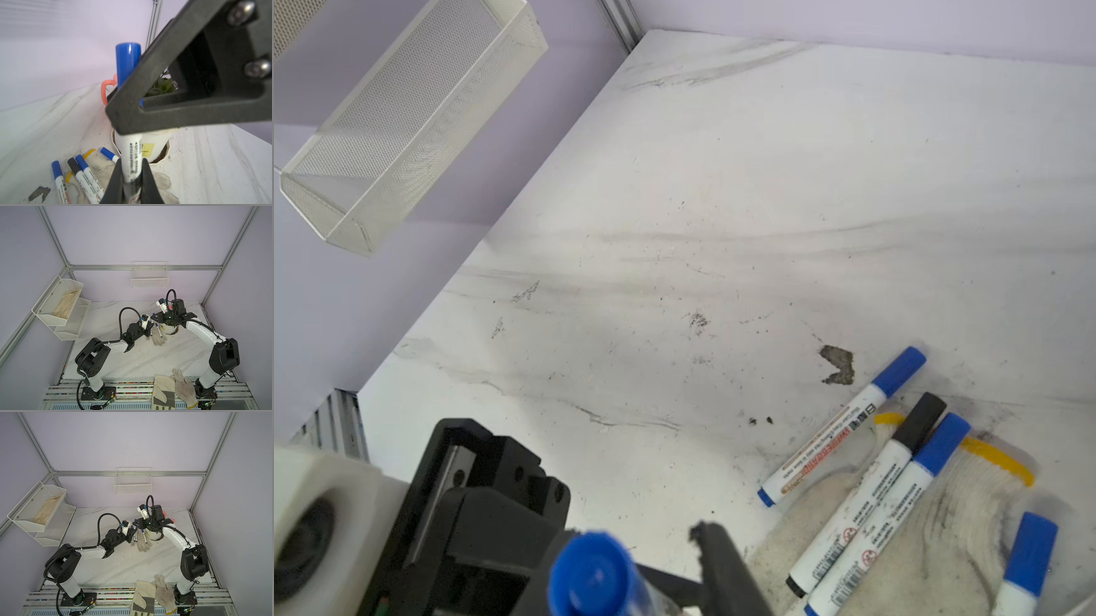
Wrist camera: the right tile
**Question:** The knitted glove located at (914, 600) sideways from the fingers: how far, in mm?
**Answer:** Probably 152mm to the right.

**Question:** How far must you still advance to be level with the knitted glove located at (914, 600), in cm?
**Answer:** Something like 7cm.

